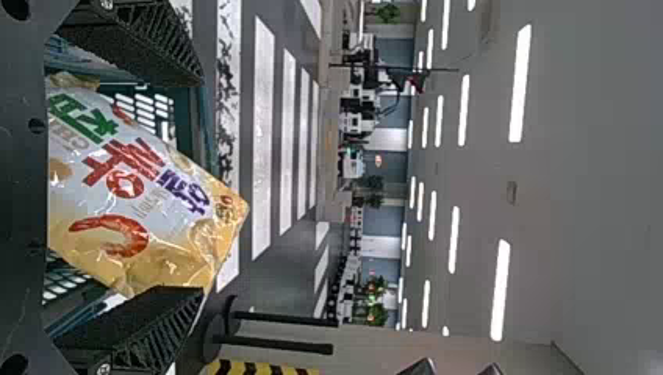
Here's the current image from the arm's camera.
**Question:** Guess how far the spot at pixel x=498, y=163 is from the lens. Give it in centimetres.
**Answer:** 436 cm

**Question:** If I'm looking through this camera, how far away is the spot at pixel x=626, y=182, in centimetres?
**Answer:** 214 cm

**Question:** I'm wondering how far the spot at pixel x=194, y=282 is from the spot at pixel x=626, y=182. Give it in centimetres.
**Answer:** 273 cm

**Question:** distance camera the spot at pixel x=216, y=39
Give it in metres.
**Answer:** 2.30 m

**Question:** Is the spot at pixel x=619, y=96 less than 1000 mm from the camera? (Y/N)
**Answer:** N

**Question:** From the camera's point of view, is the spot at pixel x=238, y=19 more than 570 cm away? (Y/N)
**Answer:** N

